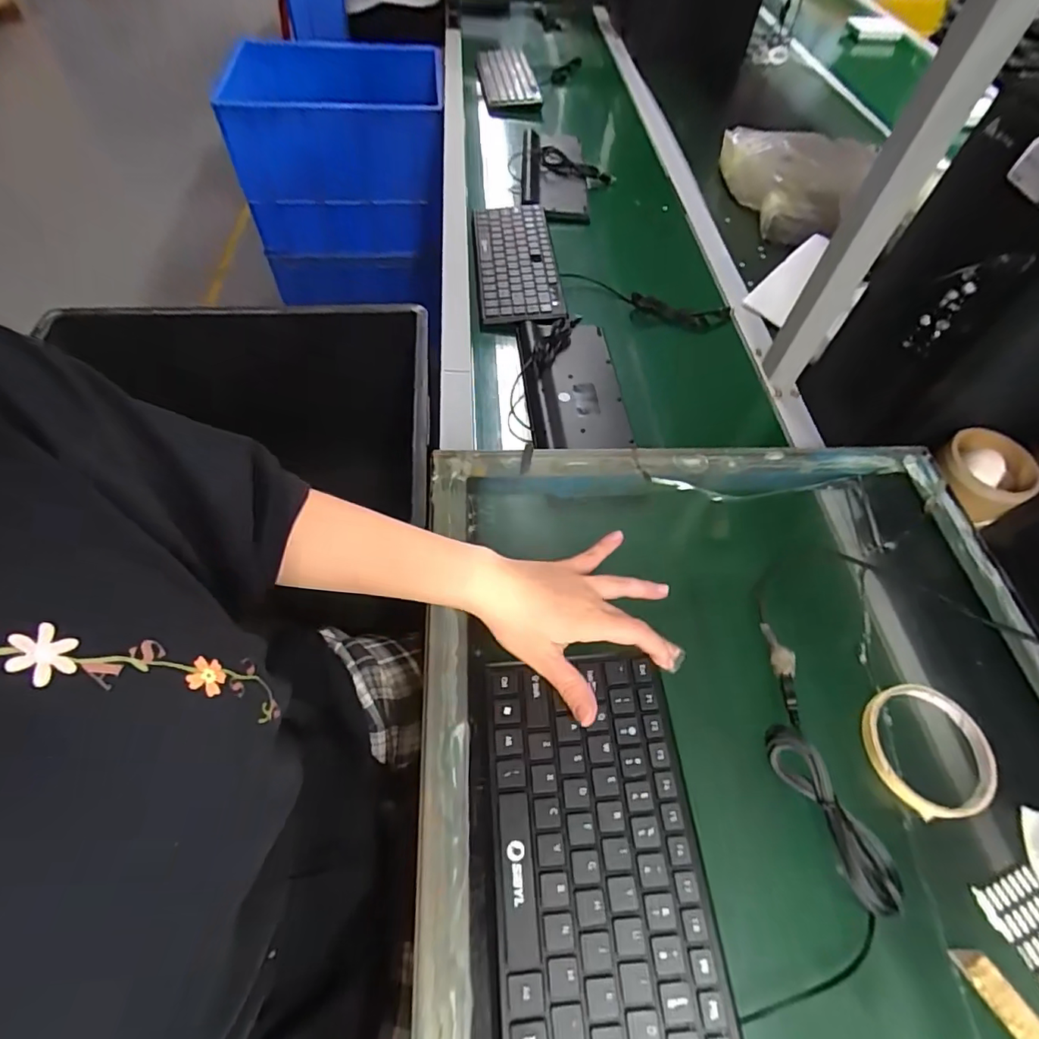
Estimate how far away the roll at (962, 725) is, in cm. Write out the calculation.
Edges: (927, 686), (927, 823)
Actual span: about 9.7 cm
Span in pixels = 823 - 686 = 137 px
Focal length: about 520 px
Distance from the camera = focal length * actual span / span in pixels = 520 * 9.7 / 137 = 36.8 cm
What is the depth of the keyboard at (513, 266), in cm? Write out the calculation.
Edges: (521, 205), (521, 322)
Actual span: about 18.5 cm
Span in pixels = 322 - 205 = 117 px
Distance from the camera = focal length * actual span / span in pixels = 520 * 18.5 / 117 = 82.2 cm
